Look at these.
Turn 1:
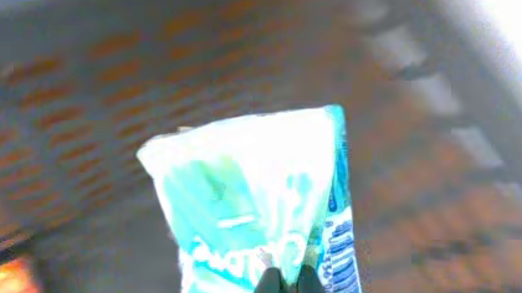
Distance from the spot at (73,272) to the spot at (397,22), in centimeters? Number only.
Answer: 31.6
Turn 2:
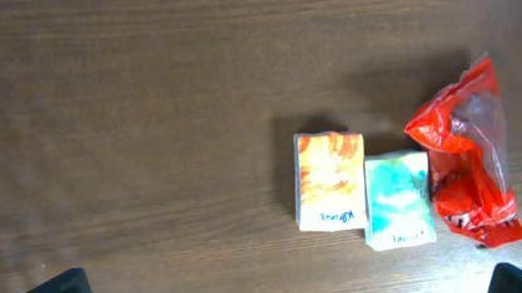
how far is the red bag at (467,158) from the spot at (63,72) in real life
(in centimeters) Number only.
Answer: 32.7
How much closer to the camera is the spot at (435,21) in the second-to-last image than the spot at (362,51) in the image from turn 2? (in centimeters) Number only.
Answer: 9.0
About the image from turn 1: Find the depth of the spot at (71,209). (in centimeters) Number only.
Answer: 32.8
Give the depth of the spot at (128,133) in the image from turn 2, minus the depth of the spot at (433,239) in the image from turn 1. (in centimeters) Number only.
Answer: 6.5
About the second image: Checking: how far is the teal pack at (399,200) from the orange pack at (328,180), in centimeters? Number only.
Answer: 5.9
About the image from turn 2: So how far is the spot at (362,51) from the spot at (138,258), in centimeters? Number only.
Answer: 25.2
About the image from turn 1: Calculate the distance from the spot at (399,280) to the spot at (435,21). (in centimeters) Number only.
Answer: 19.3
